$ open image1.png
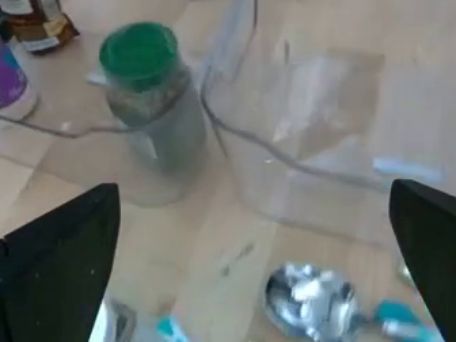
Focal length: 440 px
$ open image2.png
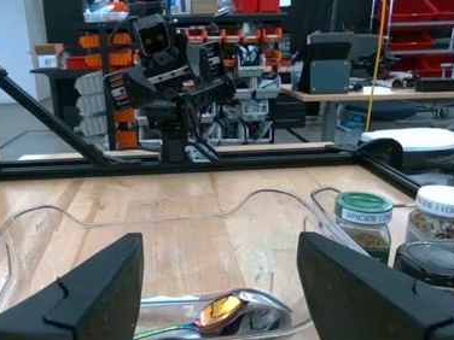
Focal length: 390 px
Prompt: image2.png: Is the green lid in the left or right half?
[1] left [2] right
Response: [2] right

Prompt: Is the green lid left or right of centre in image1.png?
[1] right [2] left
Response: [2] left

